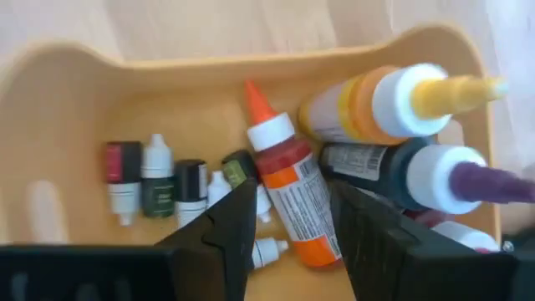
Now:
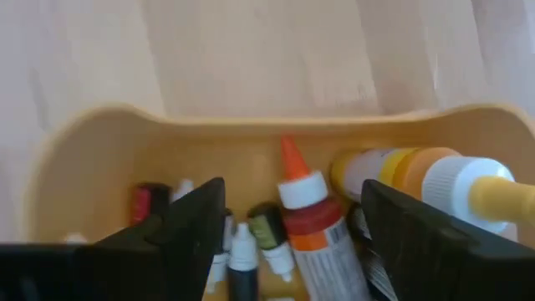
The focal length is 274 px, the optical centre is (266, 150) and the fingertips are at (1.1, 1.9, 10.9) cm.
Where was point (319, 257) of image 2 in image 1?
[292, 192]
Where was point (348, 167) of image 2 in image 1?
[312, 107]
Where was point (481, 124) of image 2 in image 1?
[426, 46]
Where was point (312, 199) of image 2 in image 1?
[279, 138]
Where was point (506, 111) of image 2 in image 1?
[449, 29]
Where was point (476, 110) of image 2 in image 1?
[422, 32]
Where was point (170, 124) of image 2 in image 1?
[129, 68]
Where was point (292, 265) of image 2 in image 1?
[268, 205]
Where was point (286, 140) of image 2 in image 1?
[249, 82]
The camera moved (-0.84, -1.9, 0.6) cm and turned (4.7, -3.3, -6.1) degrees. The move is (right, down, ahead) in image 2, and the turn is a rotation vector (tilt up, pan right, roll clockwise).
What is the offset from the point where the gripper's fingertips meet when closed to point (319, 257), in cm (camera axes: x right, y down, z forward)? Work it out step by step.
Match in image 1: (292, 192)
Lens distortion: small
Corrected for the turn = (292, 192) rotated by (-4.7, 3.3, 6.1) degrees = (303, 219)
Shift in y = 219 - 257 = -38 px
Pixels from centre = 219 - 150 = 69 px
Depth = (focal length * move down - pixels from centre * move ahead) / shift = (274 * (-1.9) - 69 * 0.6) / (-38) = (-520.6 - 41.4) / (-38) = -562 / (-38) = 14.8 cm
Right of the camera = (x - centre x) * depth / focal length = (319 - 266) * 14.8 / 274 = 2.9 cm
Down from the camera = (y - centre y) * depth / focal length = (257 - 150) * 14.8 / 274 = 5.8 cm
From the fingertips = (right, down, depth) - fingertips = (2.9, 5.8, 14.8) - (1.1, 1.9, 10.9) = (1.8, 3.9, 3.9) cm
Would the fingertips close on that exact spot? no
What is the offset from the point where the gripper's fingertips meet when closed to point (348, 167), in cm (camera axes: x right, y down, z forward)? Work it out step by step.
Match in image 1: (312, 107)
Lens distortion: small
Corrected for the turn = (312, 107) rotated by (-4.7, 3.3, 6.1) degrees = (331, 135)
Shift in y = 135 - 167 = -32 px
Pixels from centre = 135 - 150 = -15 px
Depth = (focal length * move down - pixels from centre * move ahead) / shift = (274 * (-1.9) - (-15) * 0.6) / (-32) = (-520.6 - (-9)) / (-32) = -511.6 / (-32) = 16.0 cm
Right of the camera = (x - centre x) * depth / focal length = (348 - 266) * 16.0 / 274 = 4.8 cm
Down from the camera = (y - centre y) * depth / focal length = (167 - 150) * 16.0 / 274 = 1.0 cm
From the fingertips = (right, down, depth) - fingertips = (4.8, 1.0, 16.0) - (1.1, 1.9, 10.9) = (3.7, -0.9, 5.1) cm
Would the fingertips close on that exact spot? no
